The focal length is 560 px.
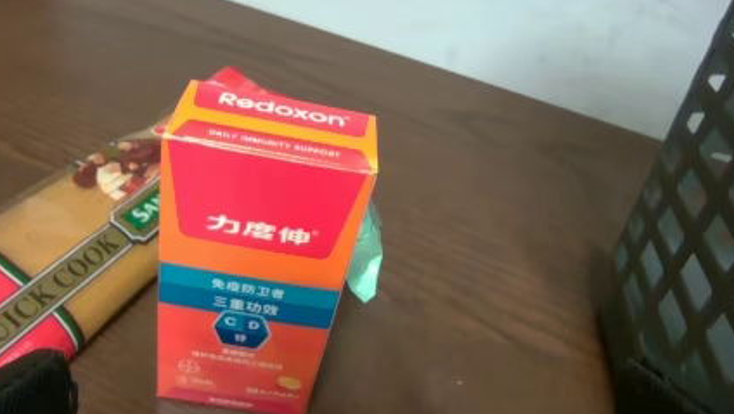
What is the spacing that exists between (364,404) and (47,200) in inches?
7.68

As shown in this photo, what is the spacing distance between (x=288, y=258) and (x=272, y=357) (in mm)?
59

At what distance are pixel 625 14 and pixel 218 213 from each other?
500 millimetres

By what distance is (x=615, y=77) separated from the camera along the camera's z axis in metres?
0.58

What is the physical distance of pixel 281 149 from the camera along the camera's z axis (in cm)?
17.5

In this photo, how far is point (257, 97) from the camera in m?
0.20

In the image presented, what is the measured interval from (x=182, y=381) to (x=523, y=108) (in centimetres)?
45.4

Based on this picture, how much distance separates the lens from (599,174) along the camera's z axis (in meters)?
0.51

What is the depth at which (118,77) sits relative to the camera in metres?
0.46

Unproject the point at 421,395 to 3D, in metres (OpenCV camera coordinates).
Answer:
(0.027, 0.096, 0.291)

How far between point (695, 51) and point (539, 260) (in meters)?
0.31

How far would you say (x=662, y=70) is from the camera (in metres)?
0.56

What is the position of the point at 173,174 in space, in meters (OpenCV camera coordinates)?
(-0.061, -0.011, 0.176)

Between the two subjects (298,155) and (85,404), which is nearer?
(298,155)

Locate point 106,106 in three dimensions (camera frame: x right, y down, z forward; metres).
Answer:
(-0.201, -0.078, 0.423)

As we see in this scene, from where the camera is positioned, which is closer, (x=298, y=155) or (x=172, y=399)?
(x=298, y=155)

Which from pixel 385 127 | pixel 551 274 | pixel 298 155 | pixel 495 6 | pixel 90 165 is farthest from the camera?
pixel 495 6

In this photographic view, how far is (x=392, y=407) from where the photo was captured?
281mm

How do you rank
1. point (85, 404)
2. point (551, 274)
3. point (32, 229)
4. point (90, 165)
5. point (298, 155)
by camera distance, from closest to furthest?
point (298, 155), point (85, 404), point (32, 229), point (90, 165), point (551, 274)

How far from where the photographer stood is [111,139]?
0.39 metres

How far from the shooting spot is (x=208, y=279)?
206mm

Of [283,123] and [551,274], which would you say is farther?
[551,274]
